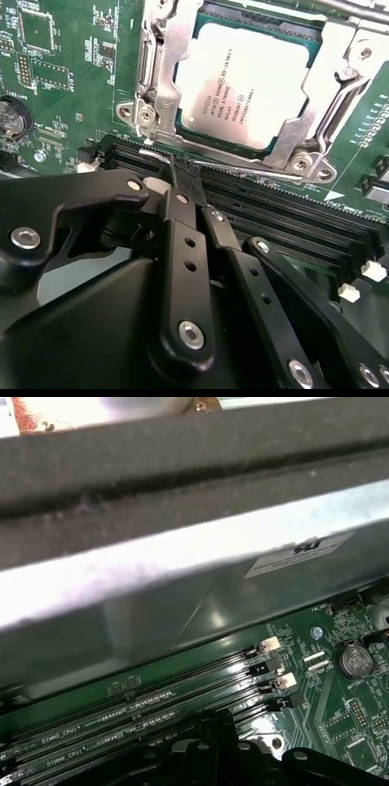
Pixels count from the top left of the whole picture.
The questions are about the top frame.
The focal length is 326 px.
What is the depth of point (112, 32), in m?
0.132
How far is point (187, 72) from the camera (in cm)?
12.5
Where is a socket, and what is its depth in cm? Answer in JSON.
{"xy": [221, 141], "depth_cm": 14.4}
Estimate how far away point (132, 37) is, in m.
0.131
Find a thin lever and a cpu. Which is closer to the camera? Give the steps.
Thin lever: pixel (254, 168), depth ≈ 14.9 cm
Cpu: pixel (245, 82), depth ≈ 11.9 cm
Comparison: 11.9 < 14.9
Closer: cpu
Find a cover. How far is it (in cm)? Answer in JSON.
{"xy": [167, 74], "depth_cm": 12.8}
